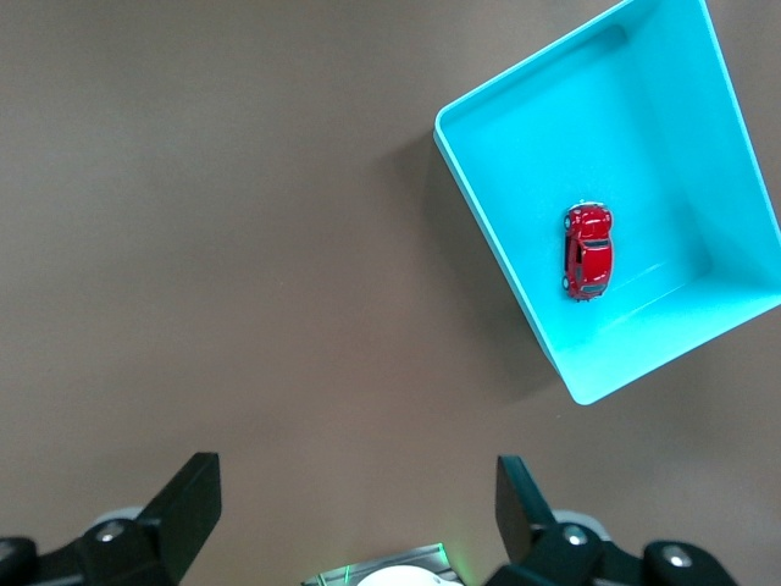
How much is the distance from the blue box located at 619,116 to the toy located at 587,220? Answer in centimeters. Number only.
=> 11
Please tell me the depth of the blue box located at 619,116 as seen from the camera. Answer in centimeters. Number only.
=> 49
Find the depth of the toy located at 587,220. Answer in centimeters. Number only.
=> 50
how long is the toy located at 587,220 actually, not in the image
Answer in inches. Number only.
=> 4
